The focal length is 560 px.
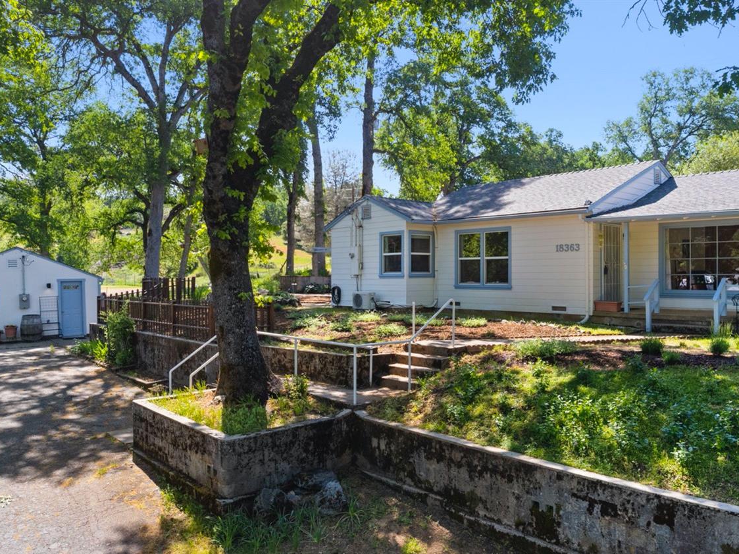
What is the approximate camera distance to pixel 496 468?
5.18 metres

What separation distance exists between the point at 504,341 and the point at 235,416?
4748 mm

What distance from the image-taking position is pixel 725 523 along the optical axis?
378cm

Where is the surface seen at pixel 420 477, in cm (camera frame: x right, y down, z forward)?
(55, 213, 593)

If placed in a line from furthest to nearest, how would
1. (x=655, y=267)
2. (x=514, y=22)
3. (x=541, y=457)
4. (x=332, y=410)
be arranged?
(x=655, y=267)
(x=514, y=22)
(x=332, y=410)
(x=541, y=457)

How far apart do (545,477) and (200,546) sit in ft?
10.9

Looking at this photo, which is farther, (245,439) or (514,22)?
(514,22)

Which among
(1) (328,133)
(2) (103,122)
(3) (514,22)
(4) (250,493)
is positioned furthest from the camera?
(1) (328,133)

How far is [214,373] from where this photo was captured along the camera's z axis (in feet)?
35.9

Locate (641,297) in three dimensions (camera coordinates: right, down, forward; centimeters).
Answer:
(663, 51, 1327)

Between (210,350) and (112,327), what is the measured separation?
200 inches

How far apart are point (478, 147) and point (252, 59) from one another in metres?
28.9

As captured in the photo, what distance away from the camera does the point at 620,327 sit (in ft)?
39.2

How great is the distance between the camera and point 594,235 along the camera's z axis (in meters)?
13.1

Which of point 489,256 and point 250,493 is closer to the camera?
point 250,493

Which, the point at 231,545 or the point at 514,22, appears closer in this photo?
the point at 231,545

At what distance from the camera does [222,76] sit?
677 cm

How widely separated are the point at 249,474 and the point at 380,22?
860 centimetres

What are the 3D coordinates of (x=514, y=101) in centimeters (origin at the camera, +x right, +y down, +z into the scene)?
(355, -427, 1343)

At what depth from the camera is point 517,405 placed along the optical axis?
6.20 meters

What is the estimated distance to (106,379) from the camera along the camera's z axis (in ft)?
43.6

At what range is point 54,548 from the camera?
541cm

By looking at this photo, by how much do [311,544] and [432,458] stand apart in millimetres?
1443
